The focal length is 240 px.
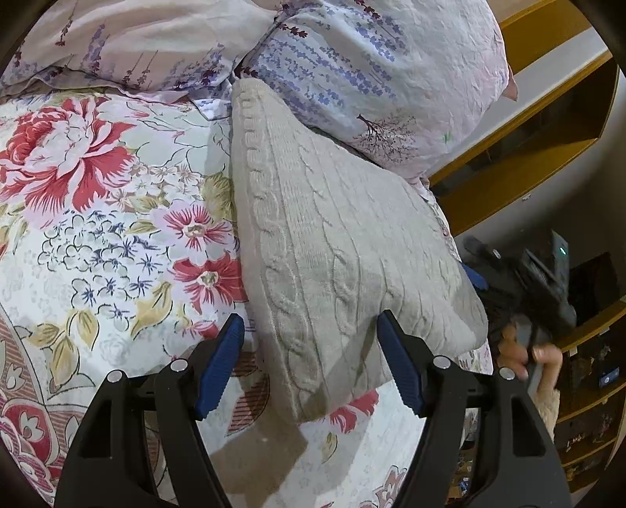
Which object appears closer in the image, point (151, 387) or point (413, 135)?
point (151, 387)

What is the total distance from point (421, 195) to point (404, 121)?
250 millimetres

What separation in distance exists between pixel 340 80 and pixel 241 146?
0.573 feet

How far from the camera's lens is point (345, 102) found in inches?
9.98

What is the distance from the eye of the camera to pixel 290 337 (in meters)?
0.103

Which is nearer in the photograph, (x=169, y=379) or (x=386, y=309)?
(x=169, y=379)

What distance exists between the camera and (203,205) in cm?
14.0

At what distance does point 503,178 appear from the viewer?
122.5 cm

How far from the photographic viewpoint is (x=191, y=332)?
0.105 meters

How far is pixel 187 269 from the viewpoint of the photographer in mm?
117

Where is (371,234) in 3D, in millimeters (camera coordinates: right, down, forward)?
(39, -13, 155)

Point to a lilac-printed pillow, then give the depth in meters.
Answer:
[372,78], 0.227 meters

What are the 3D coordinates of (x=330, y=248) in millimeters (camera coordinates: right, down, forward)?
(10, -3, 124)

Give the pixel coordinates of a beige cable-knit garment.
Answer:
(333, 242)

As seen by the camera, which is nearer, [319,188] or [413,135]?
[319,188]

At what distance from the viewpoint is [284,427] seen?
10.9cm

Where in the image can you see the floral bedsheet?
(98, 234)

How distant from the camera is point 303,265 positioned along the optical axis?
11.6 centimetres

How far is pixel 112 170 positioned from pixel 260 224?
0.343ft

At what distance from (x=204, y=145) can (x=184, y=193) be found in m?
0.052
